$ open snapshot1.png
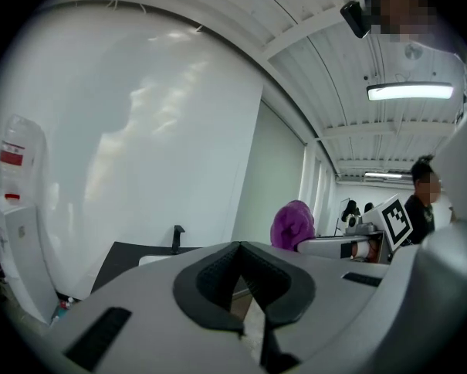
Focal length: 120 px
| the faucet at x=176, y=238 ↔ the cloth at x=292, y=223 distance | 74 cm. |
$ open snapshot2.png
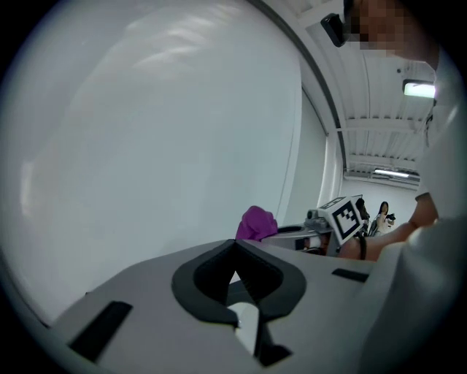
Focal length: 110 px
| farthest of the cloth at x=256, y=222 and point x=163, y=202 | Point x=163, y=202. |
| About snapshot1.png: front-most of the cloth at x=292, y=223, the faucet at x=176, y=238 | The cloth. |
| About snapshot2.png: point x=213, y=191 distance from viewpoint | 34 cm. |
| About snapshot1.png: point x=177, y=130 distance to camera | 74 cm. |
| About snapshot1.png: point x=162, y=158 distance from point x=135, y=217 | 43 cm. |
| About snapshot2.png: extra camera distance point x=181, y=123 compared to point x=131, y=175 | 5 cm. |
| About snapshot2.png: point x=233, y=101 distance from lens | 33 cm. |
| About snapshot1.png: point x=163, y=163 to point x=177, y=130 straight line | 26 cm. |
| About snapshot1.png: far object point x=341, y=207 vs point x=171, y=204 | Point x=341, y=207. |
